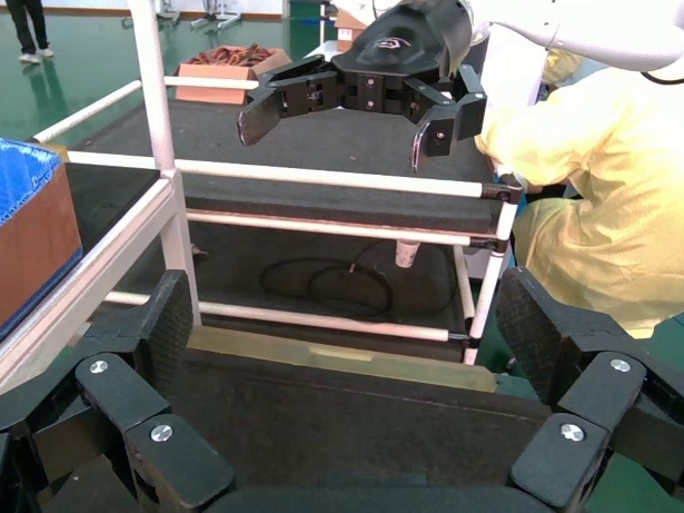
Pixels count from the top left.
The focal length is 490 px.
[request] What distance separates the spot at pixel (60,190) from the camera?
[reply] It's 14.0 inches away.
[request] From this vantage point, how far off is the spot at pixel (259,48)?
[reply] Looks like 74.4 inches.
[request] how far apart the spot at pixel (462,375) and the spot at pixel (60,190)
[reply] Roughly 19.0 inches in a straight line.
[request] Give the 3D distance separating the spot at pixel (259,48) and the spot at pixel (486,356).
[reply] I get 55.8 inches.
